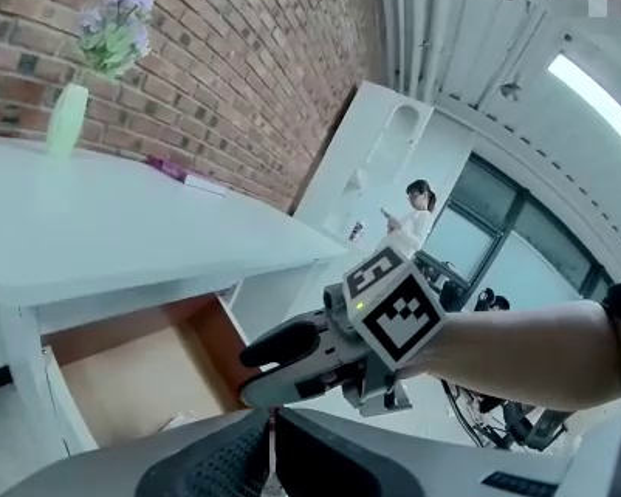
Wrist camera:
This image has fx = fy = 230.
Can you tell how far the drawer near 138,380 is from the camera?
about 259 millimeters
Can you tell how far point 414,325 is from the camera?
about 166 millimeters
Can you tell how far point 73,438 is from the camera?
about 97 millimeters
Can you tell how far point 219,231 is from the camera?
about 333 millimeters
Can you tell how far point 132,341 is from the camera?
about 290 millimeters
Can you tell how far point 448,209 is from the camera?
about 3100 millimeters
